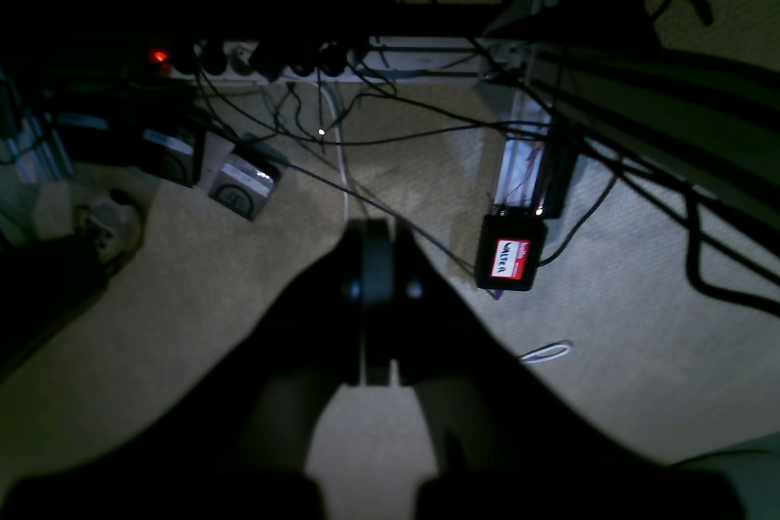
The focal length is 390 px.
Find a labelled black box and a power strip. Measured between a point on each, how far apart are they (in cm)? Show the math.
Labelled black box: pixel (510, 253), depth ~ 57.8 cm
Power strip: pixel (245, 60), depth ~ 47.8 cm
Gap in the image plane ~ 42.8 cm
Depth gap = 57.8 - 47.8 = 10.0 cm
Straight-line distance = sqrt(gap in the image plane**2 + depth gap**2) = sqrt(42.8**2 + 10.0**2) = 44.0 cm
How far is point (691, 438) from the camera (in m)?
0.863
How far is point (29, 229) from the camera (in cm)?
72.6
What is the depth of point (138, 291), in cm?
78.7
